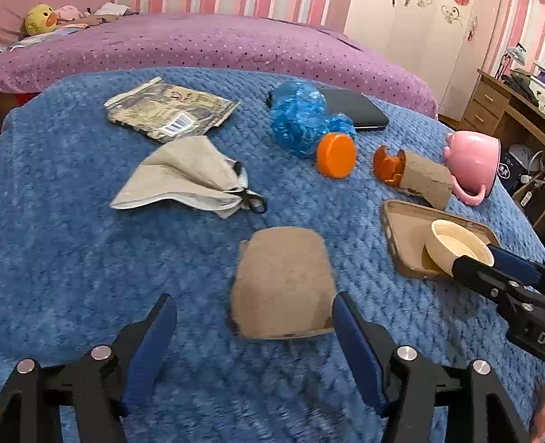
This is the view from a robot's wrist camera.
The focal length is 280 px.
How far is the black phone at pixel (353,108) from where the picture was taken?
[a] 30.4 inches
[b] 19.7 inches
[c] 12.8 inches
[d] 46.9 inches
[c] 12.8 inches
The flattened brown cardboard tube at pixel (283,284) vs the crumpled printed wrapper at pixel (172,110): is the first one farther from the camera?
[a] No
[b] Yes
[a] No
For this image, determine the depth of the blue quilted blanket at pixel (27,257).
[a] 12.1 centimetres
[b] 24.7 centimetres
[a] 12.1 centimetres
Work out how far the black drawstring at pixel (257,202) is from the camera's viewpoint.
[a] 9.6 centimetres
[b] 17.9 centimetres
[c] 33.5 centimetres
[b] 17.9 centimetres
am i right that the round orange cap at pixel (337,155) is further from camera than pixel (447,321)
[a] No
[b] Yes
[b] Yes
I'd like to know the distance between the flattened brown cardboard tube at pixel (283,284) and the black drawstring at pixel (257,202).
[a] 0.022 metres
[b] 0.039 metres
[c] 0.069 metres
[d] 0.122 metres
[c] 0.069 metres
